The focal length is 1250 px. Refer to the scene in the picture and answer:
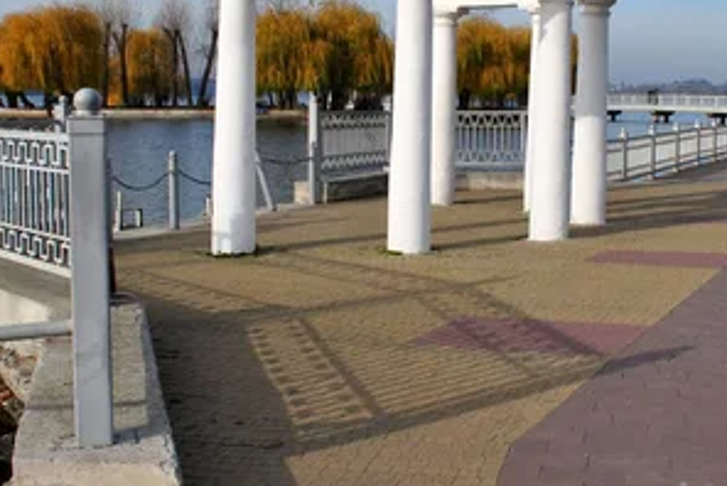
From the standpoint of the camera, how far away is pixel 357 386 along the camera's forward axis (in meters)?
7.71

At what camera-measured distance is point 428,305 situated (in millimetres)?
10418

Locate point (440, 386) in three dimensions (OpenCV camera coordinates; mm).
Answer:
(476, 875, 7712)

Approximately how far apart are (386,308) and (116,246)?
5.10 m

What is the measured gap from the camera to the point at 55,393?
6.60m

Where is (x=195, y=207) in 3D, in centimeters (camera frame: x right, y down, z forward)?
(-412, -89, 3111)

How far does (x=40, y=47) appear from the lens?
3109 inches

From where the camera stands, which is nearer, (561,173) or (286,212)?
(561,173)

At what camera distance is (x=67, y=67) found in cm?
7952

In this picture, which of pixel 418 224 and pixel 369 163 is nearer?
pixel 418 224

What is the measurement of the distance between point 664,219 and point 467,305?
8.34 meters

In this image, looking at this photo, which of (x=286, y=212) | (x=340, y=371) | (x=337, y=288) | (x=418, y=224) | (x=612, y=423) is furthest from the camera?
(x=286, y=212)

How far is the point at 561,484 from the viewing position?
5844 millimetres

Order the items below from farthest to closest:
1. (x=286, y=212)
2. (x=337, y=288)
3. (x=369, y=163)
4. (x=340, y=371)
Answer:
1. (x=369, y=163)
2. (x=286, y=212)
3. (x=337, y=288)
4. (x=340, y=371)

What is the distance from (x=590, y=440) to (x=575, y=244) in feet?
27.4

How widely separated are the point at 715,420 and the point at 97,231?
3481 mm

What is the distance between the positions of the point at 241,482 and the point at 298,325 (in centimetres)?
362

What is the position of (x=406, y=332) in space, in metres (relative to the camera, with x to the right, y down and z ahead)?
(0.32, 0.66, 9.32)

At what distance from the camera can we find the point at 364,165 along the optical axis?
2110 centimetres

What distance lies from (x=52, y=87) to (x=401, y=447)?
2994 inches

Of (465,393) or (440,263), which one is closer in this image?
(465,393)

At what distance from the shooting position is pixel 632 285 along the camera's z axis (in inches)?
457

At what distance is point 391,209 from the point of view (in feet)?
44.1
